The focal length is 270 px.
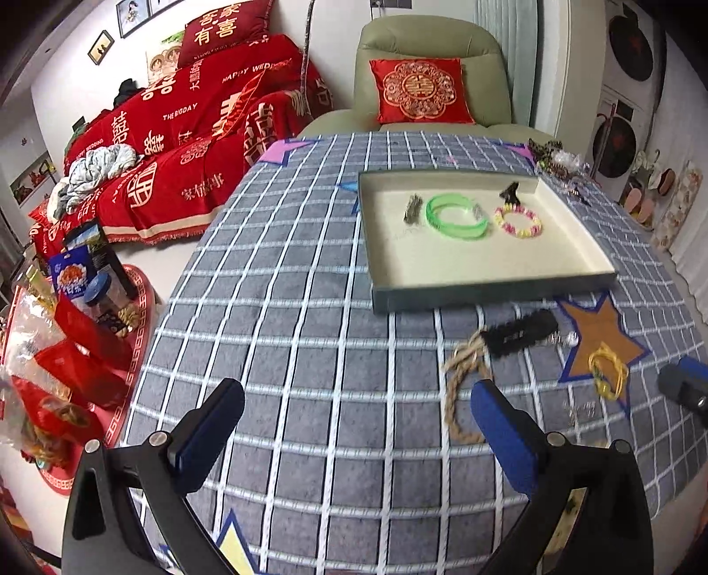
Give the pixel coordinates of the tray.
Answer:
(486,293)

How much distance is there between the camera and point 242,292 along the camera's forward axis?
262mm

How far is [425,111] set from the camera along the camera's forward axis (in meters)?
0.89

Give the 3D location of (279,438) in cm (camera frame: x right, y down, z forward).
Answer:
(-5.6, 9.8, 17.5)

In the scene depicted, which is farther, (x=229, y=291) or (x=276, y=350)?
(x=229, y=291)

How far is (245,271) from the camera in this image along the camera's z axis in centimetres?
28.2

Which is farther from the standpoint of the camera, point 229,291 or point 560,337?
point 229,291

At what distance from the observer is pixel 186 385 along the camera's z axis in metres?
0.20

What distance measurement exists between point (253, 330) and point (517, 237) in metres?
0.31

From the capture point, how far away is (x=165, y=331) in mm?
236

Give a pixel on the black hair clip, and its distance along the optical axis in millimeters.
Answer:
(517,338), 201 millimeters

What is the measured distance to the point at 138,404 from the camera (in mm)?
185

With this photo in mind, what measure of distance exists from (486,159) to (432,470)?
0.52m

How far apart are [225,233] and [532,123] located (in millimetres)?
1565

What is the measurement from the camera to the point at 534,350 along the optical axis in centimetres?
19.8

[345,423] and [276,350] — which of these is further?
[276,350]

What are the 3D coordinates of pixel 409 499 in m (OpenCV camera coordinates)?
(0.034, 0.129, 0.143)

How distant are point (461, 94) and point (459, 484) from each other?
1.31 metres

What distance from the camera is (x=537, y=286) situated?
21.0cm
